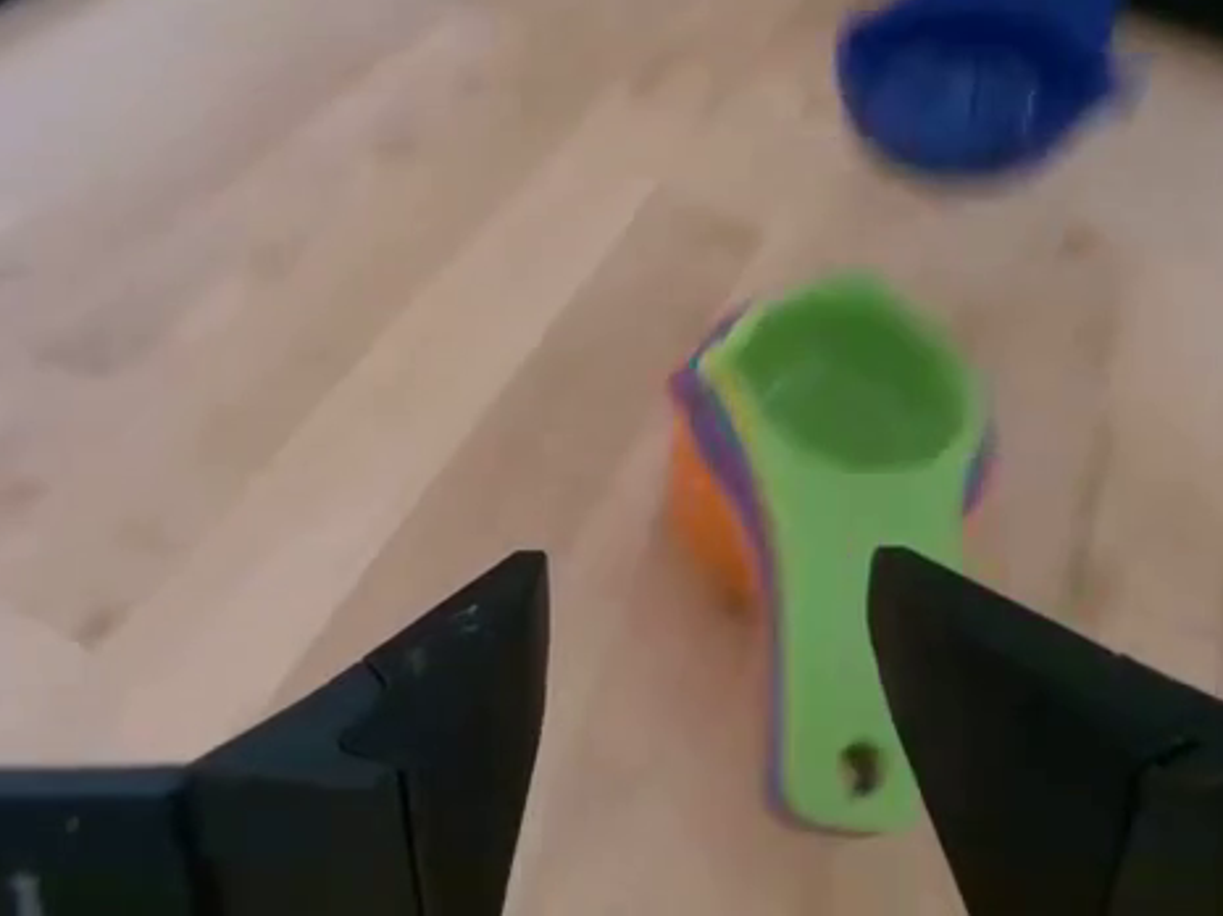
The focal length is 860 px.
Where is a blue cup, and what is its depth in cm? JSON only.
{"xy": [974, 69], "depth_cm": 17.7}
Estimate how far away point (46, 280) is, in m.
0.29
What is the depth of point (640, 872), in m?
0.21
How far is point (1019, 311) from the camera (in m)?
0.33
